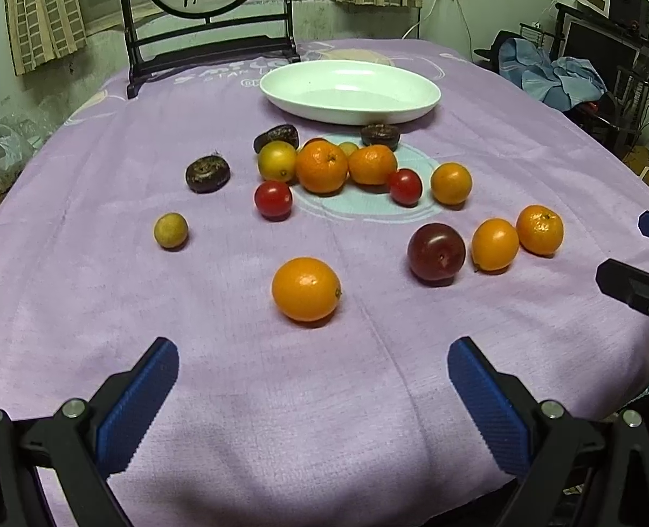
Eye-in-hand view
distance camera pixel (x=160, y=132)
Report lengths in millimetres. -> approximately 374 mm
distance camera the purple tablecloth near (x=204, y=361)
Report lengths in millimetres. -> approximately 171 mm
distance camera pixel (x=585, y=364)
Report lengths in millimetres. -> approximately 154 mm
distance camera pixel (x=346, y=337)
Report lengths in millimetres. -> approximately 185 mm
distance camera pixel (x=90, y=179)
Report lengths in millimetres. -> approximately 300 mm
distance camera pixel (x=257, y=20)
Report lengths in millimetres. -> approximately 543 mm
